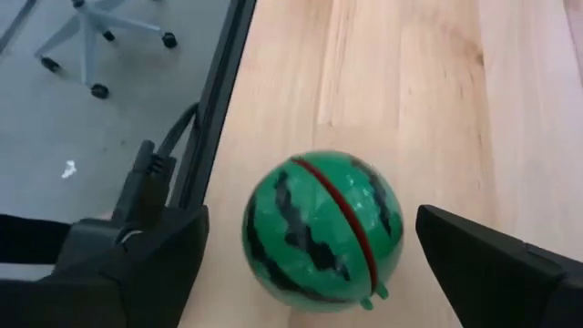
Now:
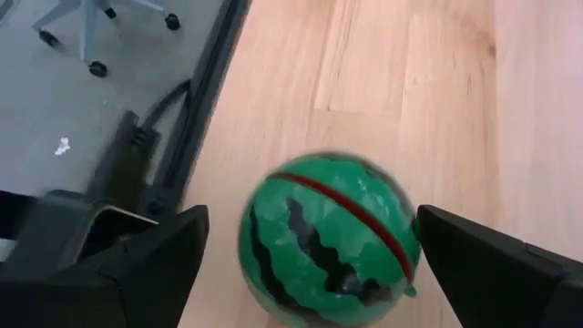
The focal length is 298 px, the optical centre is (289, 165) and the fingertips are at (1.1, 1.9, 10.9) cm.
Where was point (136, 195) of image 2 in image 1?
[157, 218]
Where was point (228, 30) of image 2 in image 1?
[229, 54]
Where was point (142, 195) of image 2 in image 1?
[160, 216]
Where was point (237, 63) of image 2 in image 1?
[241, 84]
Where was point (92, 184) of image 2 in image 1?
[116, 211]
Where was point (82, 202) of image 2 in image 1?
[110, 228]
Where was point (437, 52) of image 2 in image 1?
[429, 64]
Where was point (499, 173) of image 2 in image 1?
[495, 174]
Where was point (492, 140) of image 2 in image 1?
[486, 144]
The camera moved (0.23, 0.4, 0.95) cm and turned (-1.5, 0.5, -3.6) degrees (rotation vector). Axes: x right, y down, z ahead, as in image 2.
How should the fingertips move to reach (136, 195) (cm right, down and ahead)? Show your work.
In image 1: (157, 218)
Lens distortion: small
Without the rotation = (157, 218) rotated by (1.5, -0.5, 3.6) degrees = (152, 202)
Disparity in x = 152 - 136 = 16 px
Pixels from centre = 152 - 289 = -137 px
Depth = (focal length * move right - pixels from centre * move ahead) / disparity = (298 * 0.23 - (-137) * 0.95) / 16 = (68.54 - (-130.15)) / 16 = 198.69 / 16 = 12.4 cm
Right of the camera = (x - centre x) * depth / focal length = (136 - 289) * 12.4 / 298 = -6.4 cm
Down from the camera = (y - centre y) * depth / focal length = (195 - 165) * 12.4 / 298 = 1.2 cm
From the fingertips = (right, down, depth) - fingertips = (-6.4, 1.2, 12.4) - (1.1, 1.9, 10.9) = (-7.5, -0.7, 1.5) cm
Is that point where the fingertips would close? no
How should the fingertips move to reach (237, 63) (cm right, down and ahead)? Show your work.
In image 1: (241, 84)
Lens distortion: small, but the shift is too small to rely on once the turn is undone
Estimated depth: about 17.9 cm
Right of the camera = (x - centre x) * depth / focal length = (237 - 289) * 17.9 / 298 = -3.1 cm
Down from the camera = (y - centre y) * depth / focal length = (63 - 165) * 17.9 / 298 = -6.1 cm
From the fingertips = (right, down, depth) - fingertips = (-3.1, -6.1, 17.9) - (1.1, 1.9, 10.9) = (-4.2, -8.0, 7.0) cm
Is that point where the fingertips would close? no
